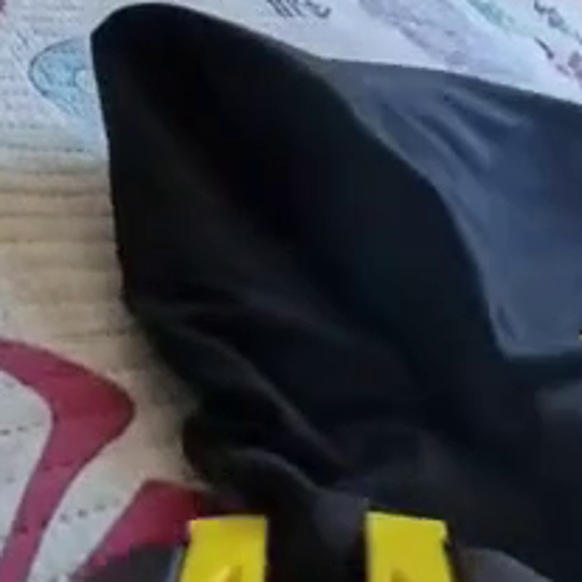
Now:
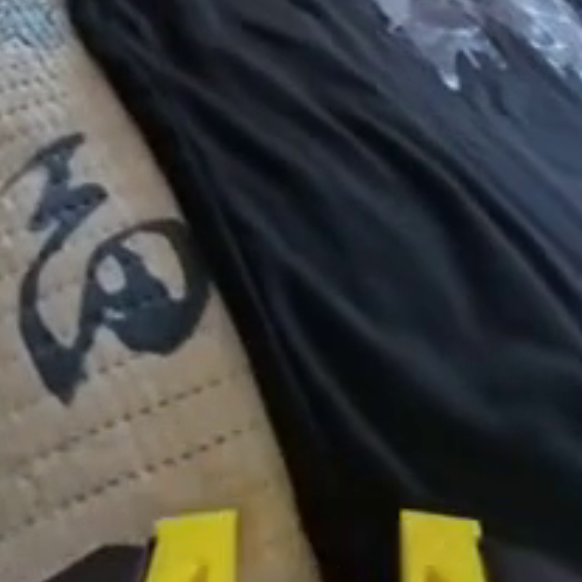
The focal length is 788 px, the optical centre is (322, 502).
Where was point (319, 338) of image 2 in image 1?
out of view
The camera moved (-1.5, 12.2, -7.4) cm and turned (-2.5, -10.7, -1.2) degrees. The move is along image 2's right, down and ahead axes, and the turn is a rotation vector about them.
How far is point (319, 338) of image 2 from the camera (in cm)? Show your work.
In image 1: out of view, so can't triangulate
Estimated depth ≈ 21.3 cm
